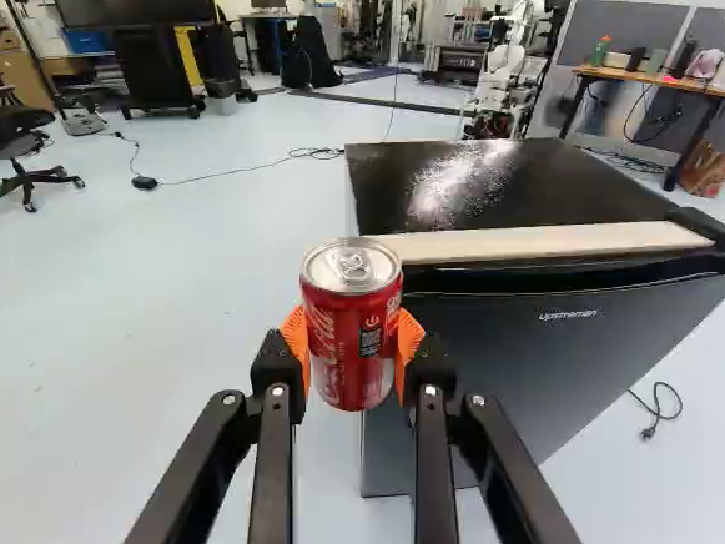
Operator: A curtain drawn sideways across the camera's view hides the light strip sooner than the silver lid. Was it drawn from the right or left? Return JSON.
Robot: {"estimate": "right"}
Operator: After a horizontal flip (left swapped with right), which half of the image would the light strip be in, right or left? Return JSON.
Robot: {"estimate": "left"}
